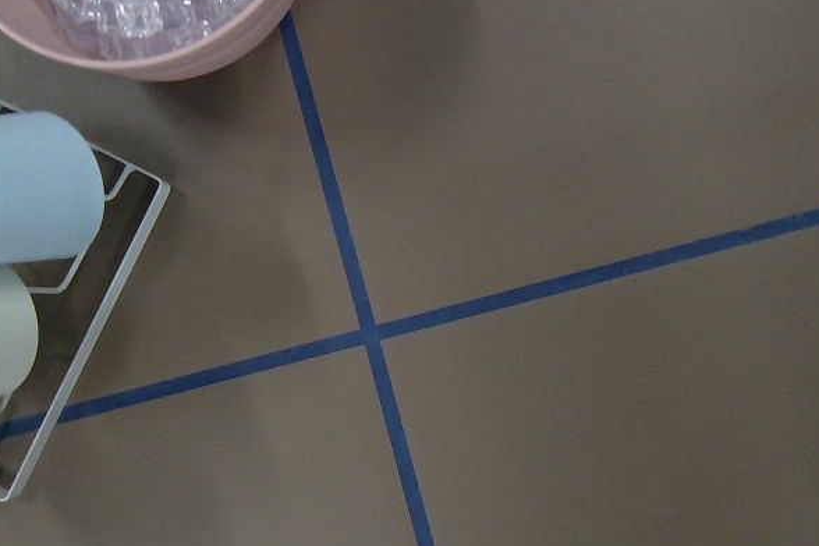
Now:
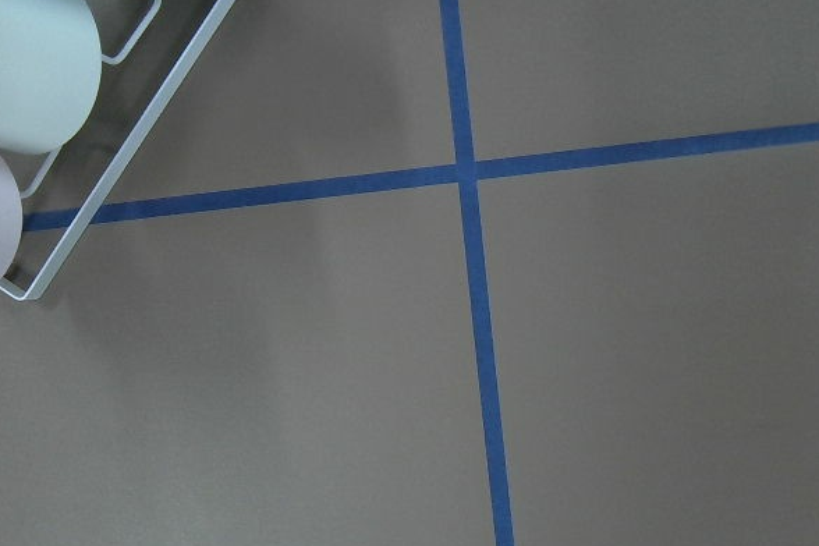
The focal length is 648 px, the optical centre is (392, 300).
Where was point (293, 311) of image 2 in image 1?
[239, 476]
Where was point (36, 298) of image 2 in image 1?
[18, 495]
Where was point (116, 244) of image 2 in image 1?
[81, 439]
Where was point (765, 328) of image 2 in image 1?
[649, 433]
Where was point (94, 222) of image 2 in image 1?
[59, 422]
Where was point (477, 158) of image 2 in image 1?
[377, 322]
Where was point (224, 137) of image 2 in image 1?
[161, 334]
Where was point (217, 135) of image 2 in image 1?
[155, 334]
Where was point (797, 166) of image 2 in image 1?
[651, 289]
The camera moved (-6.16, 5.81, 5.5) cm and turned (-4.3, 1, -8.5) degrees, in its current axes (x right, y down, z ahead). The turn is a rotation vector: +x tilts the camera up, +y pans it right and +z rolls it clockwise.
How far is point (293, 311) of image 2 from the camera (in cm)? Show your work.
In image 1: (239, 476)
Lens distortion: small
With the camera's turn undone = (239, 476) rotated by (4.3, -1, 8.5) degrees = (209, 401)
Parallax in y = 401 - 311 = 90 px
Pixels from centre = 401 - 300 = 101 px
Depth = (focal length * move down - pixels from centre * move ahead) / parallax = (648 * 5.81 - 101 * 5.5) / 90 = (3764.88 - 555.5) / 90 = 3209.38 / 90 = 35.7 cm
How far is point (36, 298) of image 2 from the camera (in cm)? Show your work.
In image 1: (18, 495)
Lens distortion: small
With the camera's turn undone = (18, 495) rotated by (4.3, -1, 8.5) degrees = (-12, 388)
Parallax in y = 388 - 298 = 90 px
Pixels from centre = 388 - 300 = 88 px
Depth = (focal length * move down - pixels from centre * move ahead) / parallax = (648 * 5.81 - 88 * 5.5) / 90 = (3764.88 - 484) / 90 = 3280.88 / 90 = 36.5 cm
